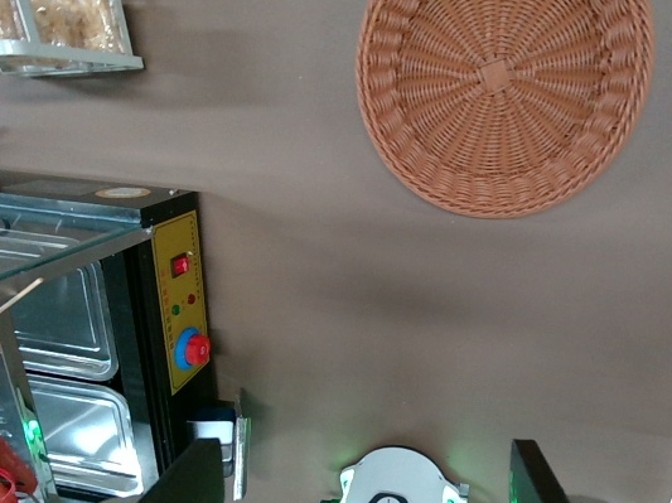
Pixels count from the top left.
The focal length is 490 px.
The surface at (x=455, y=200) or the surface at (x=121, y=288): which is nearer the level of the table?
surface at (x=455, y=200)
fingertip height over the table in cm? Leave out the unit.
46.9
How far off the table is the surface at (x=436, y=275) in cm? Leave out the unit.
0.0
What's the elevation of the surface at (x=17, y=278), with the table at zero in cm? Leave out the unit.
29.2
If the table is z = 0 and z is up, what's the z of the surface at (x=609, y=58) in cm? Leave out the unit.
2.0
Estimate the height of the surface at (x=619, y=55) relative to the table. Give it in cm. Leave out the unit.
3.0
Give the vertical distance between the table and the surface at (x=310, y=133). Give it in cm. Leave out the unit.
0.0
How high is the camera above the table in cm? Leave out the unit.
59.8
